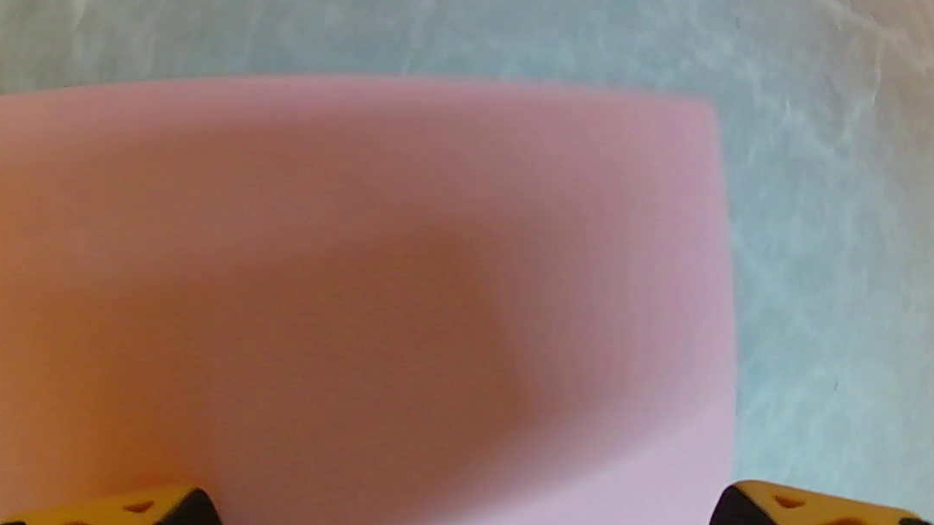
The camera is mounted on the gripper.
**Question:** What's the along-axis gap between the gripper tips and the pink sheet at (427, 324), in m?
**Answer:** 0.030 m.

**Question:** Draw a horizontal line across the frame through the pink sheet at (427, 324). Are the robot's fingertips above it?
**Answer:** No.

